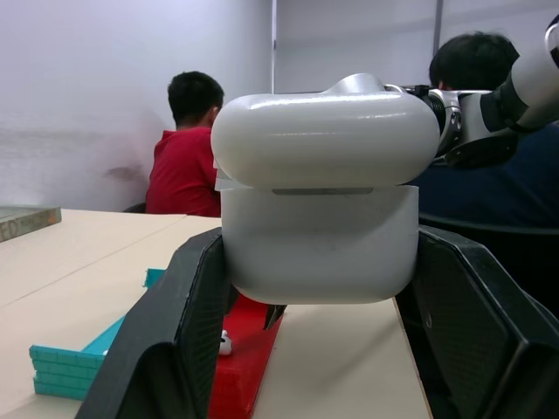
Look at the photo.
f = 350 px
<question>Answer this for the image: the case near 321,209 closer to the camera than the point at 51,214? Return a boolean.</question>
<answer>true</answer>
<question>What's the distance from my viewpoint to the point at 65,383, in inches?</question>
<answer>roughly 9.0 inches</answer>
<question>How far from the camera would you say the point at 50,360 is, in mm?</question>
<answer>roughly 227 millimetres</answer>
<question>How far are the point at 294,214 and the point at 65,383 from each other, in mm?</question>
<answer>roughly 237 millimetres</answer>
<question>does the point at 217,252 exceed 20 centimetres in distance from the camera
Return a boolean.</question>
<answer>false</answer>
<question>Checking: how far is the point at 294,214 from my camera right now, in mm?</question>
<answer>roughly 83 millimetres</answer>
